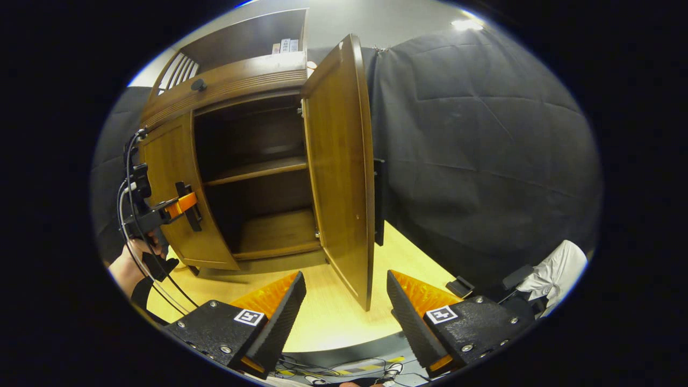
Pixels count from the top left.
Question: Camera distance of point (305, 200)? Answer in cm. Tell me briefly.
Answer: Seen from the camera, point (305, 200) lies at a depth of 79.7 centimetres.

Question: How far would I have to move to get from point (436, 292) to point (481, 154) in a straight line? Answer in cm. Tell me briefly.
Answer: A straight line from point (436, 292) to point (481, 154) would be 70.9 centimetres long.

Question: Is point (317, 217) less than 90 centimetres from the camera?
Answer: yes

